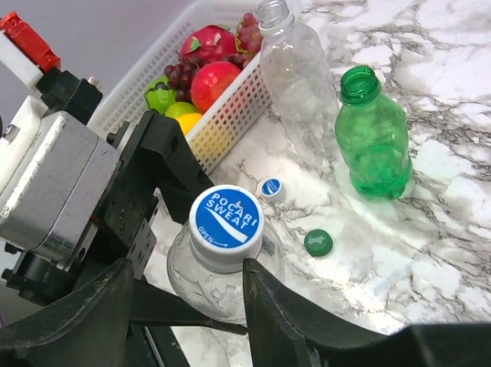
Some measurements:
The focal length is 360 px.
- In a vertically flipped version of this photo, is the green bottle located at (372, 122) on the left or right?
- right
- A case fits the blue-and-white cap located at (226, 216) snugly. Would there be room to spare if the green bottle located at (372, 122) were put in it instead?
- no
- If the camera moved only as far as the green cap located at (318, 240) is away, would it still fall short of the blue-and-white cap located at (226, 216)?
- no
- Suppose the image is rotated 180 degrees. Which of the green cap located at (318, 240) or the green bottle located at (372, 122) would end up nearer the bottom edge?
- the green bottle
- If you stuck a marker halfway between the green cap located at (318, 240) and the blue-and-white cap located at (226, 216), which side of the marker would the green cap located at (318, 240) be on, right or left?
- right
- Suppose a lens blur is added that grows stronger with distance from the camera. Which of the blue-and-white cap located at (226, 216) or the green bottle located at (372, 122) would be more blurred?
- the green bottle
